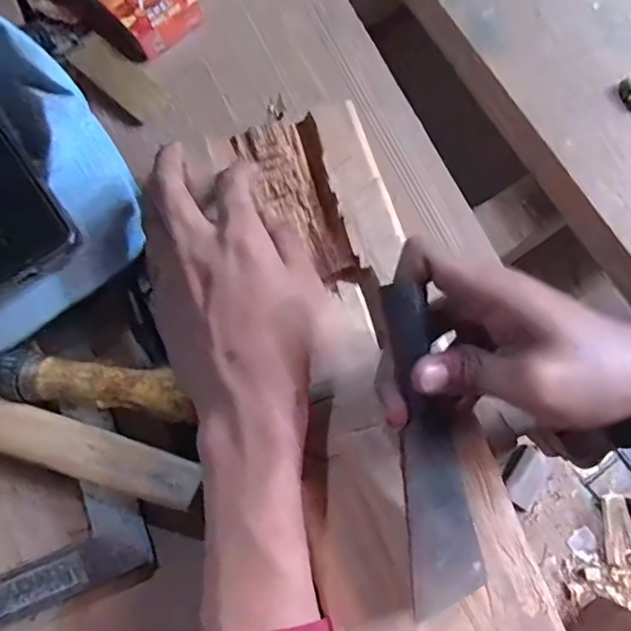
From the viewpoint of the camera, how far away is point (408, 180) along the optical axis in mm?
367

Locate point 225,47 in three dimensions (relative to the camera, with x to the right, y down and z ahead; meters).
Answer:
(-0.062, -0.190, 0.400)

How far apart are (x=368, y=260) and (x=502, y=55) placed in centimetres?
19.9

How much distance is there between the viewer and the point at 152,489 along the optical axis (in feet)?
0.96

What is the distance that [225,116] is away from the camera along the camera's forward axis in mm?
385

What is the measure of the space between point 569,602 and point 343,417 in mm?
868

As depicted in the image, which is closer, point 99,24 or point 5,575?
point 5,575

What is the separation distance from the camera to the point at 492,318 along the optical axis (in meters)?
0.23

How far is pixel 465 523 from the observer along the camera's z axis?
0.26 m

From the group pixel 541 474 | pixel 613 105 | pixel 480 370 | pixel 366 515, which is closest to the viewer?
pixel 480 370

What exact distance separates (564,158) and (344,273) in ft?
0.59

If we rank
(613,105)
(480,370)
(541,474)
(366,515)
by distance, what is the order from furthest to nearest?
(541,474) > (613,105) > (366,515) > (480,370)

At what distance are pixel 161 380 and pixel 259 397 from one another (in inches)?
2.83

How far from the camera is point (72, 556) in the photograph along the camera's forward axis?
30.6 centimetres

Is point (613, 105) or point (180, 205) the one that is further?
point (613, 105)

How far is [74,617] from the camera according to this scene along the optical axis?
0.29 metres

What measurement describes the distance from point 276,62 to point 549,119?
7.86 inches

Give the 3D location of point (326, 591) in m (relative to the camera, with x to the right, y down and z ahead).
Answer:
(0.006, 0.148, 0.274)

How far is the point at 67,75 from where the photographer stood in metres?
0.38

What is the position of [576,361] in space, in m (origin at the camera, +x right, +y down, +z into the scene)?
(0.111, 0.020, 0.214)

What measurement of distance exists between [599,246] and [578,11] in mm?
184

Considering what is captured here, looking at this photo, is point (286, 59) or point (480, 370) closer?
point (480, 370)

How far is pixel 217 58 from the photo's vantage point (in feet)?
1.30
